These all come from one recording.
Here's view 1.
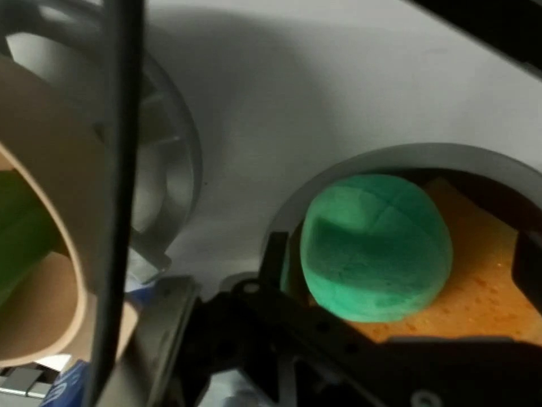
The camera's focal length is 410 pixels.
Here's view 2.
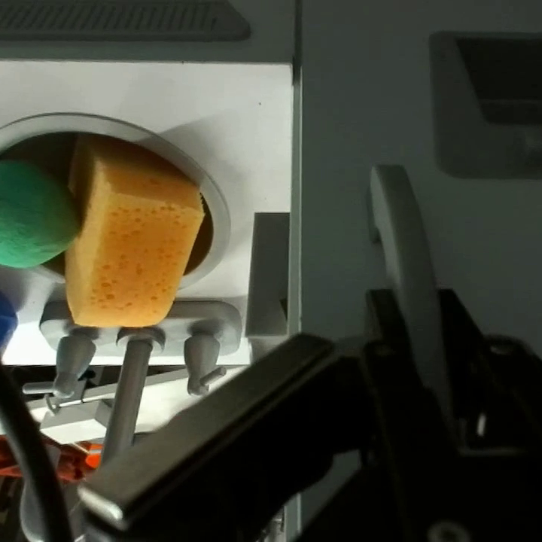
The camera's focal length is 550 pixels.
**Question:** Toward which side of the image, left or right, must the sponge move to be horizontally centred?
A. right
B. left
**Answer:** A

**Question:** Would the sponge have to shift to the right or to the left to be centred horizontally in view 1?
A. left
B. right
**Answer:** A

